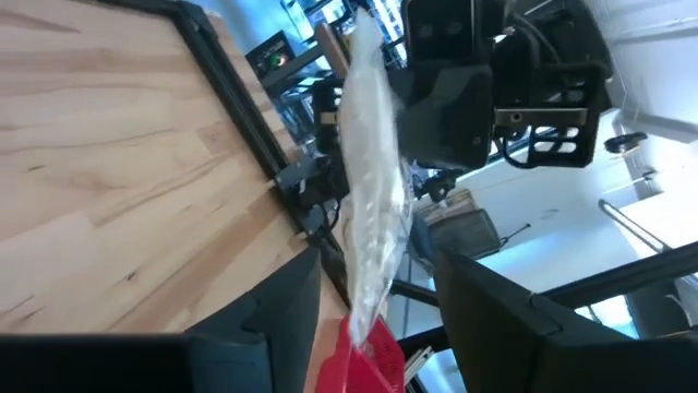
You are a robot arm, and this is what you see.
Depth reading at the point at (632, 252)? Use inches. Leave out the unit. -> 144.9
distance camera the packet at (369, 186)
Use inches. Leave out the unit. -> 5.3
When you look at this picture and think about how far things are from the camera, which would you say is nearer, the point at (336, 337) or the point at (550, 94)? -> point at (550, 94)
